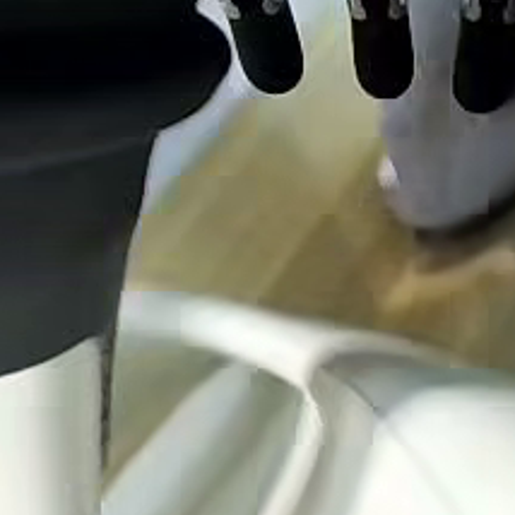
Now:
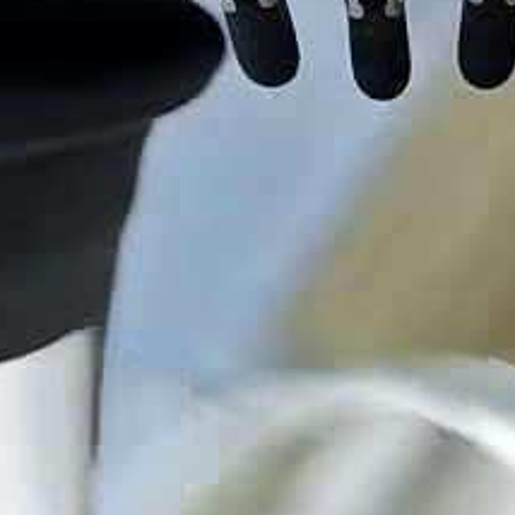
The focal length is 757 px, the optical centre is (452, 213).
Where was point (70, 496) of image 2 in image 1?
on the gripper
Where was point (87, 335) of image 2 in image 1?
on the gripper
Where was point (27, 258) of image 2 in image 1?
on the gripper
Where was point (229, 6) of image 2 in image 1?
on the gripper
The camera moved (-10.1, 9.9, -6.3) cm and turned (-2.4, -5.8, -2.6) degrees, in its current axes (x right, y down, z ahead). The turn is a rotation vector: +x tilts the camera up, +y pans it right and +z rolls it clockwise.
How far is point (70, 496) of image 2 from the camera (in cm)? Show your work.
Match in image 1: it moves with the camera, so can't triangulate
Depth by eye ~ 7.1 cm
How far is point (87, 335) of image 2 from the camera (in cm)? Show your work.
Match in image 1: it moves with the camera, so can't triangulate
Depth by eye ~ 6.5 cm
